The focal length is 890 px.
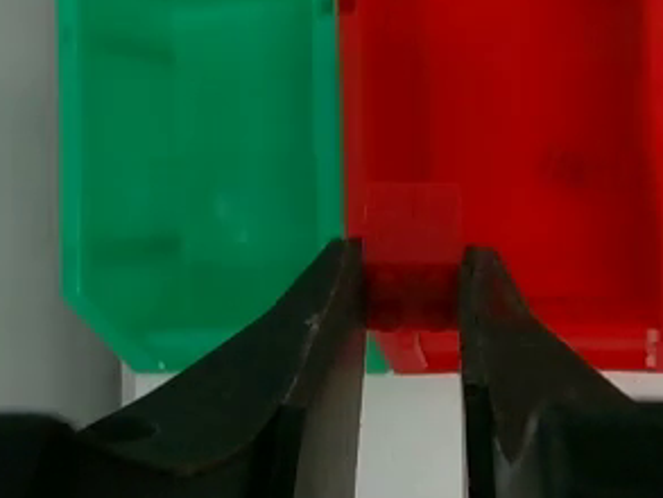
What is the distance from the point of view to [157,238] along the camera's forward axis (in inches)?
15.48

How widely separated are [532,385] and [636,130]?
0.295 meters

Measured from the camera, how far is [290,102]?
0.405 metres

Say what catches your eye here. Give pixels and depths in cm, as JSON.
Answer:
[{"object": "red bin", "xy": [507, 62], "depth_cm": 37.0}]

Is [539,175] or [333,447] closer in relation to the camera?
[333,447]

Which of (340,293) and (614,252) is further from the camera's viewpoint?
(614,252)

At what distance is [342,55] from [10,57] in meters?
0.222

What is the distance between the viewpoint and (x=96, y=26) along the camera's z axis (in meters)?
0.363

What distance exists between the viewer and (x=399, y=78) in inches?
13.77

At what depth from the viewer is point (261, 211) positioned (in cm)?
41.5

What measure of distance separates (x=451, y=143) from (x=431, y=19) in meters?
0.055

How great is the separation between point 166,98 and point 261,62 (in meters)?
0.045

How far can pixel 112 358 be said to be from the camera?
0.541 m

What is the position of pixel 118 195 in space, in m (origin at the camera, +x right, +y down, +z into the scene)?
(-0.086, -0.023, 0.375)

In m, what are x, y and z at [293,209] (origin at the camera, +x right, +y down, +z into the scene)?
(-0.017, -0.019, 0.409)

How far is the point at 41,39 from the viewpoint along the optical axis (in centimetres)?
48.6

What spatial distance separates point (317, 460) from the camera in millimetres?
79

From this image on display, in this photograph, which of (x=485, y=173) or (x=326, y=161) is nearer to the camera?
(x=326, y=161)
